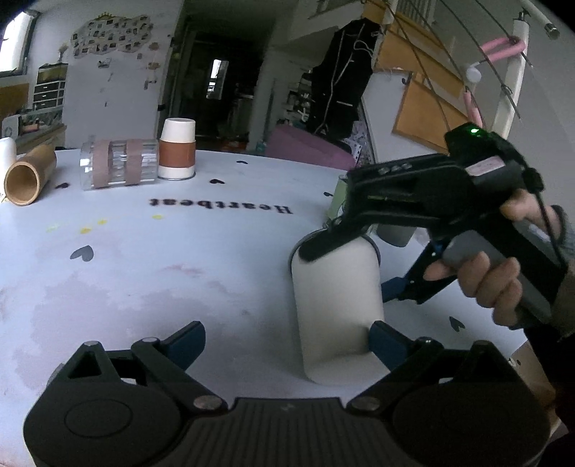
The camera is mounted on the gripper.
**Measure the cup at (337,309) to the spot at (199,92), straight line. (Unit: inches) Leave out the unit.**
175.3

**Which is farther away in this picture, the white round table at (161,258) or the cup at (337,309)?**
white round table

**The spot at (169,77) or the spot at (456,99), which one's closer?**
spot at (456,99)

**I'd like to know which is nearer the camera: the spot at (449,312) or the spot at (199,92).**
spot at (449,312)

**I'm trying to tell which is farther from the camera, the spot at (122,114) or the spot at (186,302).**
spot at (122,114)

